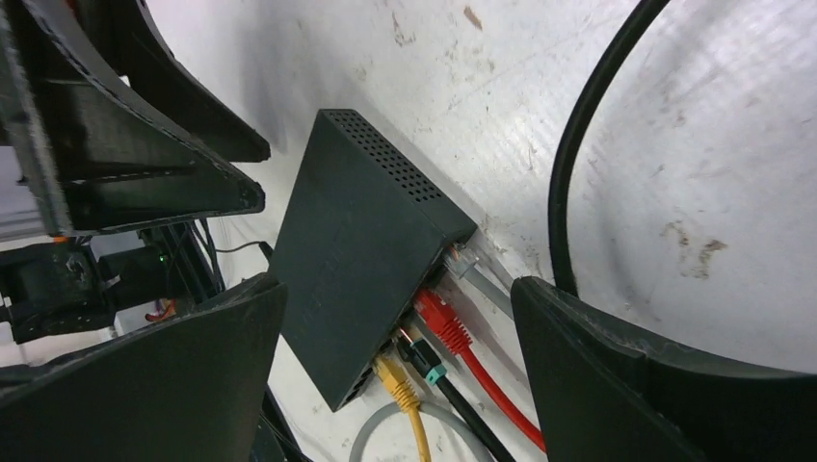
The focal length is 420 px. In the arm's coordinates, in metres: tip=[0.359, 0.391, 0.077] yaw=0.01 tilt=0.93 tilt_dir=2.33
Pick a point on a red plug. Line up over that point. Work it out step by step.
Red plug: at (434, 310)
Spot straight below the gripper: (477, 250)
Gap right in the image ≈ -0.018 m
Gap up in the image ≈ -0.032 m
Image right, in the arm's axes = (cos(yaw), sin(yaw)) = (cos(0.01), sin(0.01)) = (1.000, 0.010)
Image up, in the arm's axes = (-sin(yaw), cos(yaw)) = (-0.010, 1.000)
Move = gap right * image right + gap up * image up = -0.018 * (1.000, 0.010) + (-0.032) * (-0.010, 1.000) = (-0.018, -0.032) m
New position = tip + move = (0.359, 0.391) + (-0.018, -0.032) = (0.341, 0.359) m
Length of the move = sqrt((-0.018)^2 + (-0.032)^2) = 0.037 m
Already lined up (within 0.02 m)? 0.037 >= 0.02, so no
